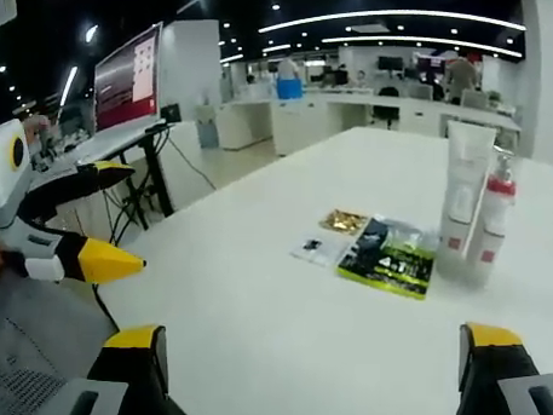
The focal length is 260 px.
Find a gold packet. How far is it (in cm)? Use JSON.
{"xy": [343, 222], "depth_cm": 43.7}
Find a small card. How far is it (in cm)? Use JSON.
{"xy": [314, 249], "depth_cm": 37.4}
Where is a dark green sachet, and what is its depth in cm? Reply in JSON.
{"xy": [389, 259], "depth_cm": 34.0}
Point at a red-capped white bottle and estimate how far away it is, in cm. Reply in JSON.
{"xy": [489, 222], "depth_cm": 24.3}
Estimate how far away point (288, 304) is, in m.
0.287
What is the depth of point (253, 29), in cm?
456.8
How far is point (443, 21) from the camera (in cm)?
378.0
